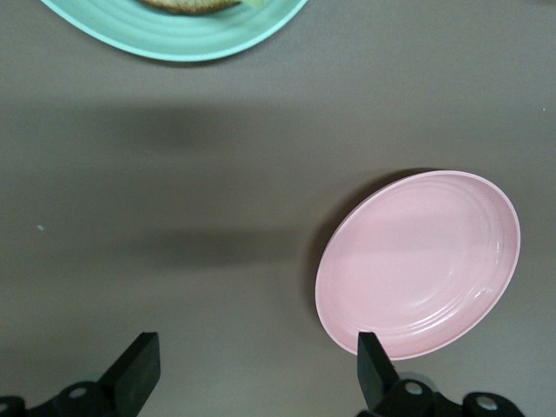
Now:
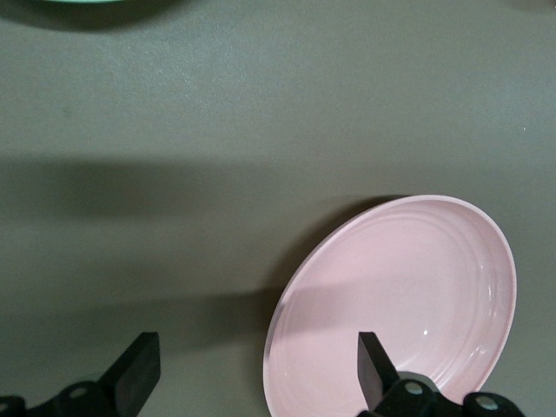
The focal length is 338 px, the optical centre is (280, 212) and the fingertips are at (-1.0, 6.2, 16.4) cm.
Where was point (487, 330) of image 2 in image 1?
[494, 275]
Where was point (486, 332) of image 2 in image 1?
[492, 276]
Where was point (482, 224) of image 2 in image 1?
[495, 196]
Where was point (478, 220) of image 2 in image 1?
[491, 192]
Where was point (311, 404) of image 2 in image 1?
[348, 316]
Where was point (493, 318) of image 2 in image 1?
[500, 265]
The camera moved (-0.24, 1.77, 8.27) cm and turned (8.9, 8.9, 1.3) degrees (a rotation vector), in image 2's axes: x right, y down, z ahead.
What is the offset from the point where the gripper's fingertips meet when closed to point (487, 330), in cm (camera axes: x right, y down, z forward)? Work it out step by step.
In image 1: (494, 275)
Lens distortion: small
Corrected for the turn = (494, 275) rotated by (-8.9, -8.9, -1.3) degrees = (435, 320)
Disparity in x = 435 - 487 = -52 px
Pixels from centre = 435 - 280 = 155 px
Depth = (focal length * move right - pixels from centre * move ahead) / disparity = (338 * (-0.24) - 155 * 8.27) / (-52) = (-81.12 - 1281.85) / (-52) = -1362.97 / (-52) = 26.2 cm
Right of the camera ~ 16.3 cm
Down from the camera ~ 9.3 cm
Offset = (right, down, depth) - fingertips = (16.3, 9.3, 26.2) - (-1.0, 6.2, 16.4) = (17.3, 3.1, 9.8) cm
Would closing now pinch that exact spot? no
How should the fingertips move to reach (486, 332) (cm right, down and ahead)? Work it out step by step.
In image 1: (492, 276)
Lens distortion: small
Corrected for the turn = (492, 276) rotated by (-8.9, -8.9, -1.3) degrees = (433, 321)
Disparity in x = 433 - 486 = -53 px
Pixels from centre = 433 - 280 = 153 px
Depth = (focal length * move right - pixels from centre * move ahead) / disparity = (338 * (-0.24) - 153 * 8.27) / (-53) = (-81.12 - 1265.31) / (-53) = -1346.43 / (-53) = 25.4 cm
Right of the camera ~ 15.6 cm
Down from the camera ~ 9.2 cm
Offset = (right, down, depth) - fingertips = (15.6, 9.2, 25.4) - (-1.0, 6.2, 16.4) = (16.6, 3.0, 9.0) cm
Would closing now pinch that exact spot? no
